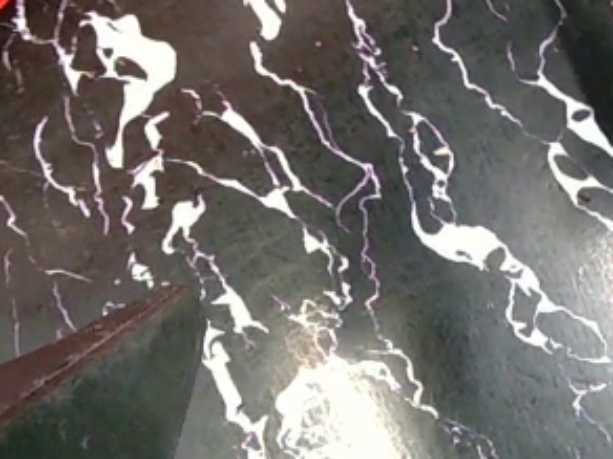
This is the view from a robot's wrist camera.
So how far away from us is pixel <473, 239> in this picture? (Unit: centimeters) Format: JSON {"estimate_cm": 29.6}
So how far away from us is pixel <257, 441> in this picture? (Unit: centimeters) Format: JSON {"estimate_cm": 30.8}
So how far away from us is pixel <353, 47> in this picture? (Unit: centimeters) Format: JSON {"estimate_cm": 30.4}
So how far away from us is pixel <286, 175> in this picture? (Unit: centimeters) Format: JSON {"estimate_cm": 30.8}
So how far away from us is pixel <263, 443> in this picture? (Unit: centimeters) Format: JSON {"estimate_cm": 30.8}
